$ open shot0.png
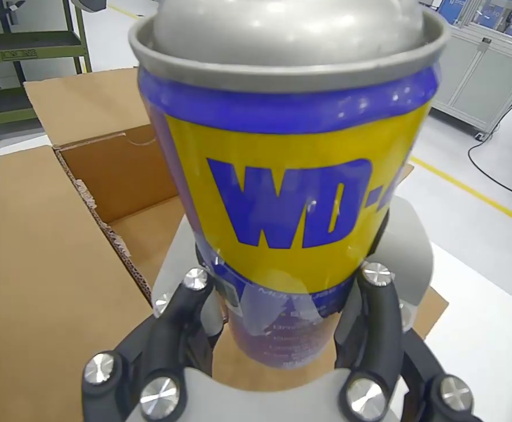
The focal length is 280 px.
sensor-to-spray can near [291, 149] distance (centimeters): 4.9
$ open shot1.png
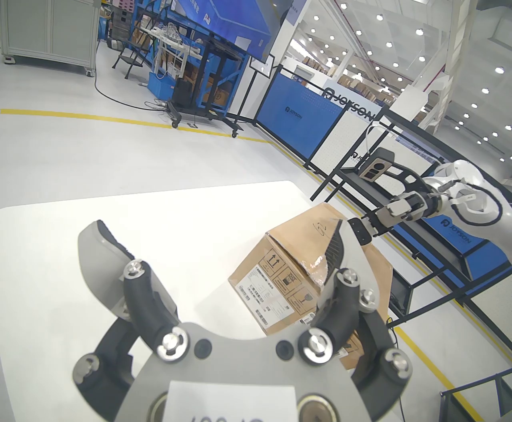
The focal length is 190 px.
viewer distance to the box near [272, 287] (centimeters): 33.3
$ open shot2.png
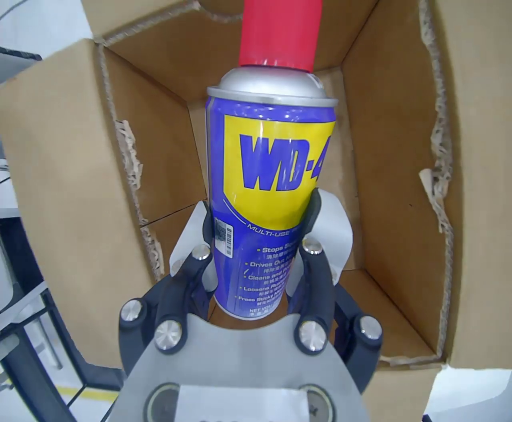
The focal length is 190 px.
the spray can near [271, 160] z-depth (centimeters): 8.0
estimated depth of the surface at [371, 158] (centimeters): 21.0
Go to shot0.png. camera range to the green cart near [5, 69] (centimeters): 168.8
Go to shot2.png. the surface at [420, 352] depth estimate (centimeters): 14.5
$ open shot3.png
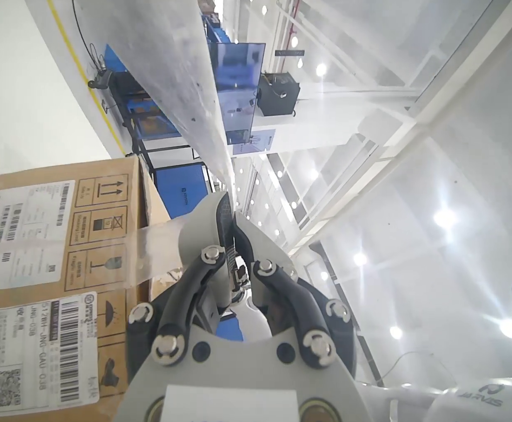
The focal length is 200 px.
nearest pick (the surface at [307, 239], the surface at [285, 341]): surface at [285, 341]
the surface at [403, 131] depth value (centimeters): 390.3
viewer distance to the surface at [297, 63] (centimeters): 463.5
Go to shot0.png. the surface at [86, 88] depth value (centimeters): 39.9
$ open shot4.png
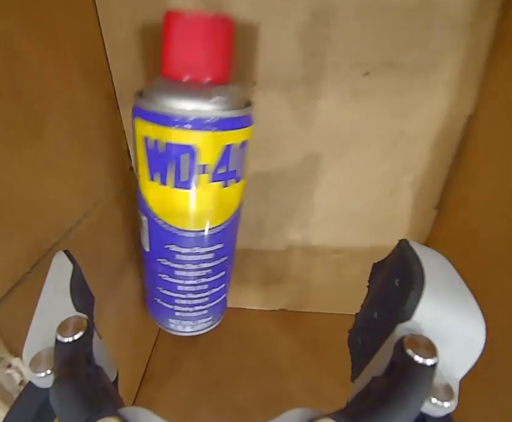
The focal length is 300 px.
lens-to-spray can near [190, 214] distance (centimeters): 15.3
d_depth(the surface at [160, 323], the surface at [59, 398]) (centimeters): 13.8
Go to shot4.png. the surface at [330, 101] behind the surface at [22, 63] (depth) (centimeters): 7.6
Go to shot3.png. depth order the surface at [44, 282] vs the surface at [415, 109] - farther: surface at [415, 109]
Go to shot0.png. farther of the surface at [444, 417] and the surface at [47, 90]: surface at [47, 90]
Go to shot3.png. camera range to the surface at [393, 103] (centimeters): 399.3
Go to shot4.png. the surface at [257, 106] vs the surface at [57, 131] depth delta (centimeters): 5.9
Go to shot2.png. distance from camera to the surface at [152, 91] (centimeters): 19.6
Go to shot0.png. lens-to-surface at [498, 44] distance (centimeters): 237.0
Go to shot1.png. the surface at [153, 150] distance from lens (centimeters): 179.7
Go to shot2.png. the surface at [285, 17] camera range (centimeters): 6.6
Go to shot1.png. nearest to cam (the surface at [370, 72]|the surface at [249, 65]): surface at [249, 65]
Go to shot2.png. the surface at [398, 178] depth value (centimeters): 16.5
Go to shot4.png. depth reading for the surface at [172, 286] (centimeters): 17.9
